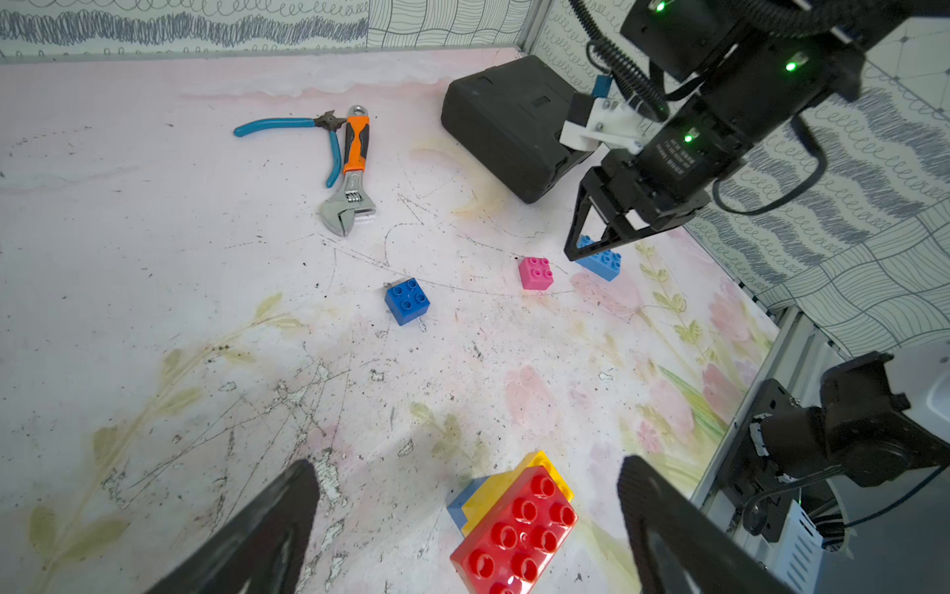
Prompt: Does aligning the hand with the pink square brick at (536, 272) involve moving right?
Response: yep

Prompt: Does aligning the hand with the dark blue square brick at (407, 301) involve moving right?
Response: nope

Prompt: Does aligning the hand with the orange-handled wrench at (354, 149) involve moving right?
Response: nope

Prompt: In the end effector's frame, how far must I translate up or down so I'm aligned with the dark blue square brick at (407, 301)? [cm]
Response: 6.5 down

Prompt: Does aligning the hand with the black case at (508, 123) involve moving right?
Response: yep

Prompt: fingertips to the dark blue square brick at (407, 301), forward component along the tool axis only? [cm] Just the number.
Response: 21.5

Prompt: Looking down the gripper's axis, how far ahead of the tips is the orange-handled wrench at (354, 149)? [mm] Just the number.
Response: 365

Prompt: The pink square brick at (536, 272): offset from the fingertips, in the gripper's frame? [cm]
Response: 8.0 right, 7.4 down, 29.6 forward

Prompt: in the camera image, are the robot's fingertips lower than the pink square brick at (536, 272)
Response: yep

